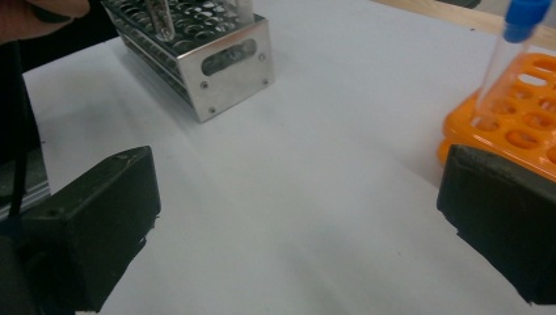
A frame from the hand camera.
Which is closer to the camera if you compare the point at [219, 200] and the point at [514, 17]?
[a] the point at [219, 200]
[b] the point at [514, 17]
[b]
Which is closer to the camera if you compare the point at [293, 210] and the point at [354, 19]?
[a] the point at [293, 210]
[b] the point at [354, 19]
[a]
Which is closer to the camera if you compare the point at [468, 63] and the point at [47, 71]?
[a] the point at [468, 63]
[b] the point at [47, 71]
[a]
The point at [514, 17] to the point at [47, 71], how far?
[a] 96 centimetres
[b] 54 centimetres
[b]
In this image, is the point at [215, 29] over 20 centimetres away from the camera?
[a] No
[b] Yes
[b]
